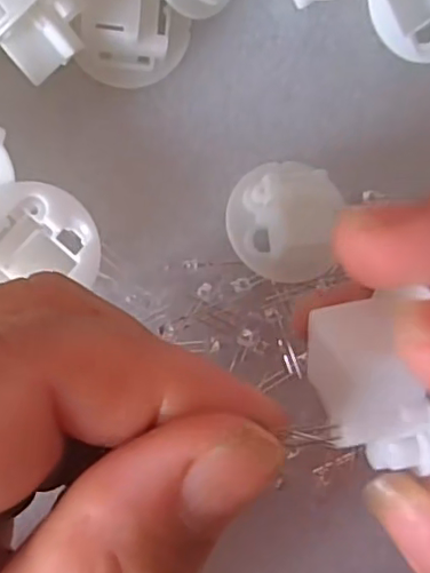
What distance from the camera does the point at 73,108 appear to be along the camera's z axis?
176 millimetres

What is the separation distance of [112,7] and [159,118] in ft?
0.10

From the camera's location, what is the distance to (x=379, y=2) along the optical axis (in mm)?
185

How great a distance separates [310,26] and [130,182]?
0.214 ft

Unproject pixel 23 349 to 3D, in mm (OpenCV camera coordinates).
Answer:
(-25, 8, 83)

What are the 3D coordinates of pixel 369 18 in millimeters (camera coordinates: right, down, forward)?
(41, -72, 189)

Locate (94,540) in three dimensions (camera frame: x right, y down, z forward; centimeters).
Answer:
(-1.6, 3.3, 8.1)

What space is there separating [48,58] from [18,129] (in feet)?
0.08

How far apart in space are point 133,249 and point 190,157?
3.0cm

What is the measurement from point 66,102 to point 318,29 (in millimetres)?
72

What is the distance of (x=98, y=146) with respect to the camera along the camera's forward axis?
0.582 ft

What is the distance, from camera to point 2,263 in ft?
0.52

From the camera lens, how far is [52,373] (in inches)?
3.20

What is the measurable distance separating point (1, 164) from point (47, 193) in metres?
0.01

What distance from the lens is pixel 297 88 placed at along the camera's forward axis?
0.19 metres

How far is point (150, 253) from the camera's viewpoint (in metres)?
0.18

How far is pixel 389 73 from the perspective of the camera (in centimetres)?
19.0

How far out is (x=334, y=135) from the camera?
187 millimetres
